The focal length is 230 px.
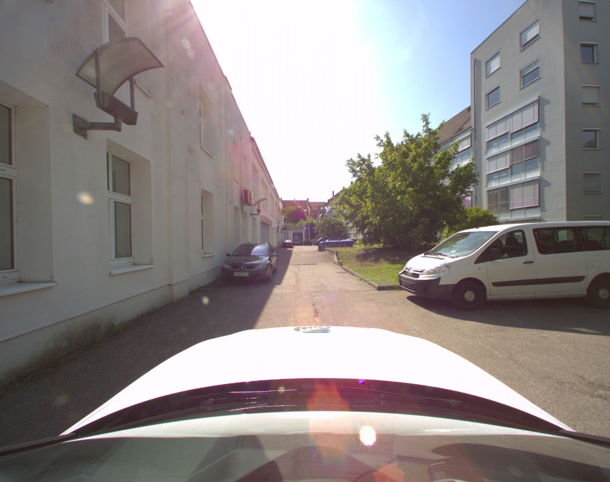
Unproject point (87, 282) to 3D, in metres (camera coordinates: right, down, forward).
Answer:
(-3.34, 0.64, 3.44)

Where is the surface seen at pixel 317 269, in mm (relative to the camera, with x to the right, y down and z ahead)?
(421, 1591, 12342)

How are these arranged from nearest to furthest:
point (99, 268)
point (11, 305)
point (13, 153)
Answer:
1. point (11, 305)
2. point (13, 153)
3. point (99, 268)

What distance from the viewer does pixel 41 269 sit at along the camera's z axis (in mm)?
3010

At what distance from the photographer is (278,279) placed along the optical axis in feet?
29.5

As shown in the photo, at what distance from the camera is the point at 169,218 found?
561cm

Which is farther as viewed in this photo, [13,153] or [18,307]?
[13,153]

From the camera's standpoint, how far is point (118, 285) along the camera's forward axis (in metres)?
4.05

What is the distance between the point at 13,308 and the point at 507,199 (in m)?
27.6

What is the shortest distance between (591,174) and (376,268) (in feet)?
62.3

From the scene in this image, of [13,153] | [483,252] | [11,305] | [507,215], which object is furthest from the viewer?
[507,215]

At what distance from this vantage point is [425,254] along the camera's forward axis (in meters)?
6.30

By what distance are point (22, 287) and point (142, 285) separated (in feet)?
5.97

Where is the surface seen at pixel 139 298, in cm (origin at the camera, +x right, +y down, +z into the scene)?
(-341, 117, 459)

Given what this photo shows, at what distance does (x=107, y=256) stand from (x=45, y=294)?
1005 mm

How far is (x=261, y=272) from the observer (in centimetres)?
782

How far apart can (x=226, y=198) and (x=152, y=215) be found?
5.23 metres

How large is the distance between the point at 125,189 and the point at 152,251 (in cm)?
144

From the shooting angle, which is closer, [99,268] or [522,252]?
[99,268]

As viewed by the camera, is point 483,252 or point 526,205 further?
point 526,205

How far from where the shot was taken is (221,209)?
31.6 feet

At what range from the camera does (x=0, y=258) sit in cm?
306

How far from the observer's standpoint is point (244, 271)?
7.67 metres
